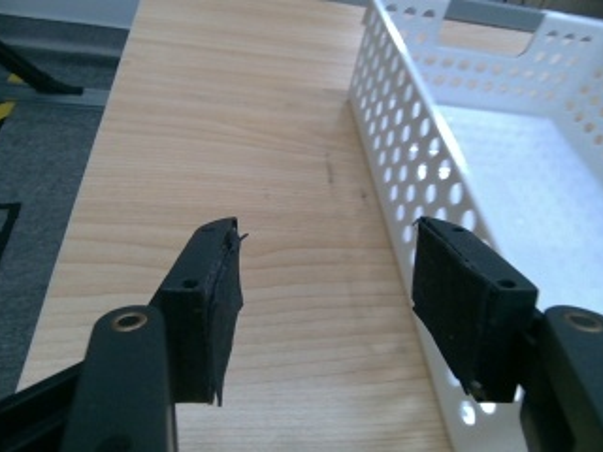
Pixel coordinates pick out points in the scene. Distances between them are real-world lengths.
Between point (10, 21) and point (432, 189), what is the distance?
1544 millimetres

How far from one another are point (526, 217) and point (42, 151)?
3.591ft

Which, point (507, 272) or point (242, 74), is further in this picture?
point (242, 74)

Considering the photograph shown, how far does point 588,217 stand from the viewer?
297 millimetres

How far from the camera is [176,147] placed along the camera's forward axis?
0.260 meters

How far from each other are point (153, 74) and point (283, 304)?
0.212 m

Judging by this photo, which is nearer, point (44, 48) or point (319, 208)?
point (319, 208)

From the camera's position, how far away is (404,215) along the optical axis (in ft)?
0.731

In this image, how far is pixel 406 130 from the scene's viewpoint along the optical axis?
21.9 cm

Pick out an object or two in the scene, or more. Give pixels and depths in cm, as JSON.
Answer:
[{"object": "basket wall", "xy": [411, 142], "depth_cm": 21.2}]

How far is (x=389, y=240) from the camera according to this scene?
0.246 metres

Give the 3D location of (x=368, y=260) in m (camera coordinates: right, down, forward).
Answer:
(0.037, 0.020, 0.232)

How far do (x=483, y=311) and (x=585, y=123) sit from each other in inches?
13.66

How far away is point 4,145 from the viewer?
987 mm

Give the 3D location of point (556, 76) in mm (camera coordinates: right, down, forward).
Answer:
(213, -125, 348)

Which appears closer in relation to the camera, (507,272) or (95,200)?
(507,272)

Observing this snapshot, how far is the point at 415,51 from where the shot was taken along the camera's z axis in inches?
12.51

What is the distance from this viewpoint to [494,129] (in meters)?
0.347
